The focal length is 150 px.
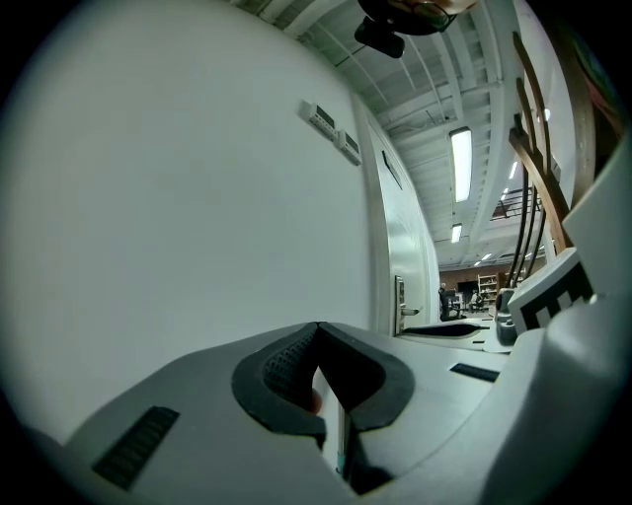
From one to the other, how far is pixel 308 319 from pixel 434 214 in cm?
378.3

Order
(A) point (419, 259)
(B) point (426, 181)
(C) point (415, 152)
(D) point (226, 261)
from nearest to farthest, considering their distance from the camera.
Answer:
(D) point (226, 261)
(A) point (419, 259)
(C) point (415, 152)
(B) point (426, 181)

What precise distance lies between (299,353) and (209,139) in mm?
231

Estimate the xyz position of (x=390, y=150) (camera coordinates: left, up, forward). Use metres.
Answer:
(-0.562, 0.771, 0.940)

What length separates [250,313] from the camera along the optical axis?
5.64 inches

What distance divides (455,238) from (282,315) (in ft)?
15.017

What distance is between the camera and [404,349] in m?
0.063

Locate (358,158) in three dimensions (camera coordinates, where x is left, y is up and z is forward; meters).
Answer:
(-0.126, 0.278, 0.393)

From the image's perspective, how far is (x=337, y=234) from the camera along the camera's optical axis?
0.273m

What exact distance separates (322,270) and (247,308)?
0.407 ft

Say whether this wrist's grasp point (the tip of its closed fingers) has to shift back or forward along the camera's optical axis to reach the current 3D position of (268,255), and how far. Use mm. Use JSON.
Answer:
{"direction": "forward", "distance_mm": 59}

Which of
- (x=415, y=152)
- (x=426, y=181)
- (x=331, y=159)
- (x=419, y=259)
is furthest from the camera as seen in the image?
(x=426, y=181)

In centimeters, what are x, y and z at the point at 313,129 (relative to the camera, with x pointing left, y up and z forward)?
(0.7, 27.2, 27.9)

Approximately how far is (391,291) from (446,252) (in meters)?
5.791

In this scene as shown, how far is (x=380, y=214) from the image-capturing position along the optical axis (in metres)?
0.413

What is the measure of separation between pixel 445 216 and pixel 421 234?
8.302ft

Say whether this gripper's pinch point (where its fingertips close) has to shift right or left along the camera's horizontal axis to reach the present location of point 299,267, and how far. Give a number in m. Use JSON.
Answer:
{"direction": "left", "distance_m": 0.031}

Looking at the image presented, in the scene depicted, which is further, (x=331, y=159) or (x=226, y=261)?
(x=331, y=159)

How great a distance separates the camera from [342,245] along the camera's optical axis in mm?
280

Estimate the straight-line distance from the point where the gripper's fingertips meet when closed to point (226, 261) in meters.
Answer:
0.109

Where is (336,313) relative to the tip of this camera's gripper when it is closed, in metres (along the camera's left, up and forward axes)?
(-0.025, -0.051, 0.130)

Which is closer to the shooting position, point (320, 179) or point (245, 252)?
point (245, 252)

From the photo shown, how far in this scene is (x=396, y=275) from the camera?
0.515 meters

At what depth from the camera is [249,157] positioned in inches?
6.49

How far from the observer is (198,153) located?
0.394 feet

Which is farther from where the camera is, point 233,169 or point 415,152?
point 415,152

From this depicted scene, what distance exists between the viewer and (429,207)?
2.557 m
